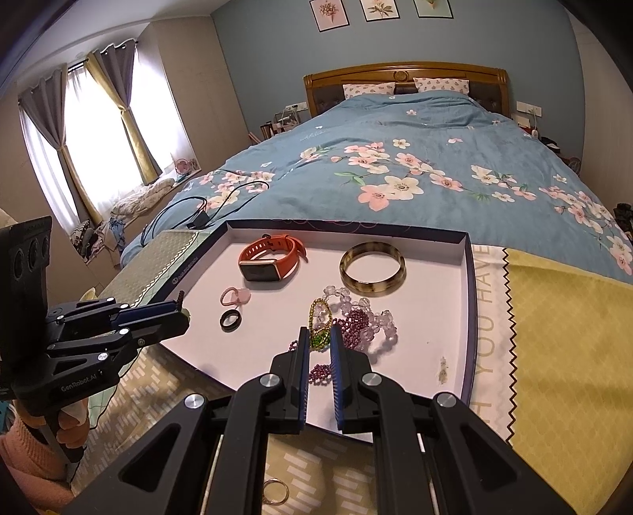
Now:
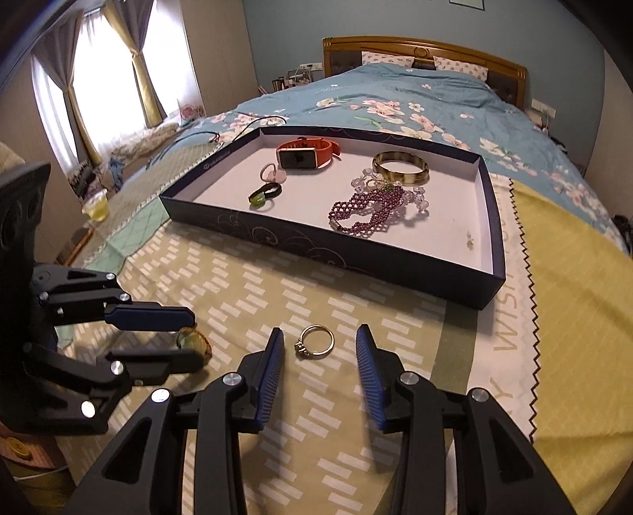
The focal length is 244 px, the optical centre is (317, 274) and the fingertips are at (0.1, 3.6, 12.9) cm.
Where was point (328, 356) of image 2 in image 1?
[284, 503]
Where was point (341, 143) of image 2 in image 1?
[306, 239]
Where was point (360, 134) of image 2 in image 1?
[326, 226]
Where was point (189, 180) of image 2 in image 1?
[159, 302]
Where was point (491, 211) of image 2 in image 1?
[471, 322]
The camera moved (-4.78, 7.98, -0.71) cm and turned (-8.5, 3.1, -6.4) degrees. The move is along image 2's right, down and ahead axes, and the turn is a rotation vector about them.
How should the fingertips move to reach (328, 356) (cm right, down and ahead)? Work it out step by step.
Match in image 1: (284, 503)
Lens distortion: too large to triangulate
Estimated depth: about 12.5 cm
Right of the camera: about 0.6 cm
Down from the camera: about 4.4 cm
Offset = (right, down, depth) - fingertips = (0.6, 4.4, 12.5) - (0.1, 3.6, 12.9) = (0.5, 0.8, -0.4) cm
Between the fingers? yes
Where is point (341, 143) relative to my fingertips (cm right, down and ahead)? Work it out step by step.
Match in image 1: (306, 239)
Lens distortion: too large to triangulate
Estimated depth: about 27.1 cm
Right of the camera: about 2.9 cm
Down from the camera: about -16.3 cm
Offset = (right, down, depth) - fingertips = (2.9, -16.3, 27.1) - (0.1, 3.6, 12.9) = (2.8, -19.9, 14.2) cm
Between the fingers? no
